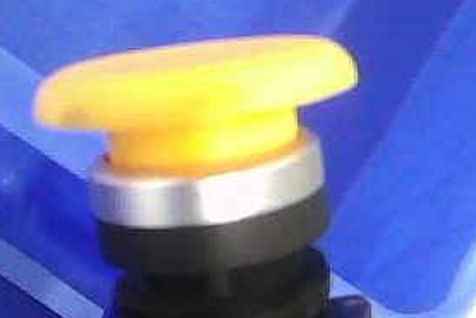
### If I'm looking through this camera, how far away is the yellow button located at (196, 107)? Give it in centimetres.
9.6 centimetres

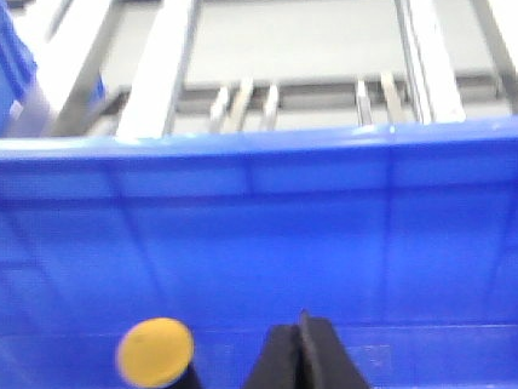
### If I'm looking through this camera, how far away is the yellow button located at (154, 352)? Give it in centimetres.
31.0 centimetres

